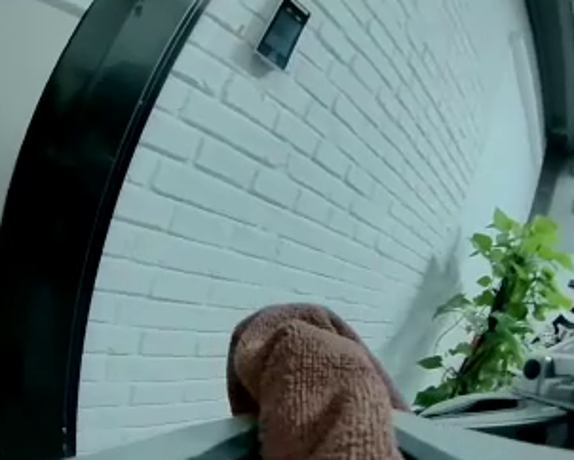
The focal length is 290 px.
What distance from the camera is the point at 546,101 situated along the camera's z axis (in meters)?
2.24

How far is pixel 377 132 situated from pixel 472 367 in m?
1.17

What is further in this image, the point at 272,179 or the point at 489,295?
the point at 489,295

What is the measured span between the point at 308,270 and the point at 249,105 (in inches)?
16.58

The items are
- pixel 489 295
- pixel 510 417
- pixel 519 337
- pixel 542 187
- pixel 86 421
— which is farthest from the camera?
pixel 542 187

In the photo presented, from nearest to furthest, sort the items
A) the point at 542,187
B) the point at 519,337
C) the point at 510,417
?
the point at 510,417, the point at 519,337, the point at 542,187

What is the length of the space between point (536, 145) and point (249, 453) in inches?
124.84

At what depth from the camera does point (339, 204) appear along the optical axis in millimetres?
761

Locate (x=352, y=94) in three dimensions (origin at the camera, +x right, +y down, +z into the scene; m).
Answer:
(0.160, -0.353, 0.703)

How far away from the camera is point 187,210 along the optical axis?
0.53 metres

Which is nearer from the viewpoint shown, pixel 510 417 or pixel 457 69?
pixel 510 417

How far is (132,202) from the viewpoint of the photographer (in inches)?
18.31

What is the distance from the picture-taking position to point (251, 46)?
0.53 metres

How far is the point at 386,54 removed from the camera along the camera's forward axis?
74.1 cm

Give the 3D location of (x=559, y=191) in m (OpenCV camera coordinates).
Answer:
(3.190, -0.599, 2.549)

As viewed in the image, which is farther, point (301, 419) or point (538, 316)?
point (538, 316)

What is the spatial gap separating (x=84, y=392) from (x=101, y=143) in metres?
0.45

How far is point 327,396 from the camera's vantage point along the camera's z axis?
0.07 meters

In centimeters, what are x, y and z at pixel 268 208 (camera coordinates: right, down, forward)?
(-4.0, -4.8, 63.3)

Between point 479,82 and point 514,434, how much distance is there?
60.95 inches

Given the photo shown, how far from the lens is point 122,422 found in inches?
19.72

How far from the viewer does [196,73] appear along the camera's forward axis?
48.2 cm

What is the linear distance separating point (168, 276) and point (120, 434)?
38.5cm
